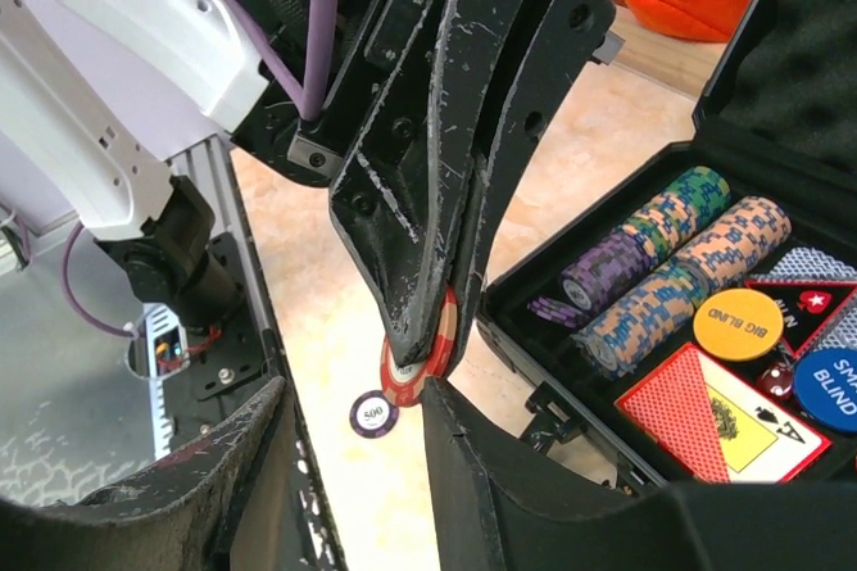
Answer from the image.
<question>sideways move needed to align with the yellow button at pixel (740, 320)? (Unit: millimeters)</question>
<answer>Estimate: 230 mm right.</answer>
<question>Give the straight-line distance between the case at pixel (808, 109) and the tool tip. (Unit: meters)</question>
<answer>Looks like 0.392 m.</answer>
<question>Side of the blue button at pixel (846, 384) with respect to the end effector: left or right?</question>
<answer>Right.</answer>
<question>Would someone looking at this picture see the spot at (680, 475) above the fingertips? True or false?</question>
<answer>False.</answer>
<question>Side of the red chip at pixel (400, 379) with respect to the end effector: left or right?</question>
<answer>Right for the red chip at pixel (400, 379).</answer>
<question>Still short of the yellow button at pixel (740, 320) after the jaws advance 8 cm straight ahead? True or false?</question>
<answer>True</answer>
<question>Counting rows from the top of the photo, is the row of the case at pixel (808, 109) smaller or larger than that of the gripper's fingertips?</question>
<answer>The row number is smaller for the case at pixel (808, 109).</answer>
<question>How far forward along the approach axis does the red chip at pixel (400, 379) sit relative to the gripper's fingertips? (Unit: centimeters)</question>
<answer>Looks like 0.8 cm.</answer>
